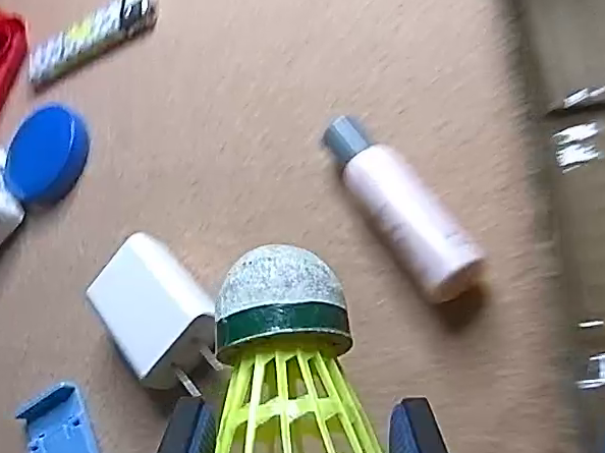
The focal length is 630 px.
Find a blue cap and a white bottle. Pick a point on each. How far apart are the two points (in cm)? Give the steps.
Blue cap: pixel (44, 166), depth ≈ 25.9 cm
White bottle: pixel (435, 248), depth ≈ 16.9 cm
Offset in the image plane ≈ 15.4 cm
Depth offset = 25.9 - 16.9 = 9.0 cm
Total distance = √(offset in the image plane² + depth offset²) = √(15.4² + 9.0²) = 17.8 cm
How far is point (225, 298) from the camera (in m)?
0.120
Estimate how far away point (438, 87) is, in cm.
20.1
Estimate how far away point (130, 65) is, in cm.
26.6
